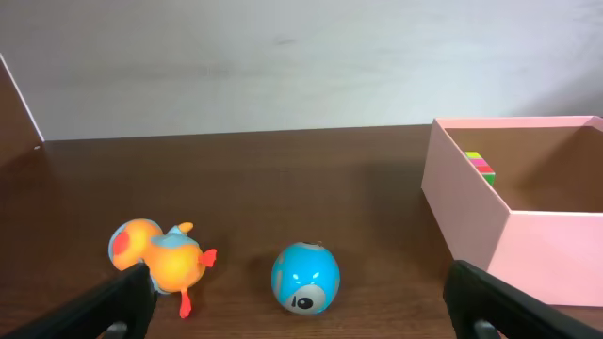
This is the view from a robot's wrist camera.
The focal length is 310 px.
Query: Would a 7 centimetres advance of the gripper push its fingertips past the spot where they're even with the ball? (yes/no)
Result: No.
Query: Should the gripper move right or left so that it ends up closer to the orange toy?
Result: Left.
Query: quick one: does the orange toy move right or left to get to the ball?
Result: Right.
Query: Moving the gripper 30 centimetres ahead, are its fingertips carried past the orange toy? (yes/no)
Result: Yes.
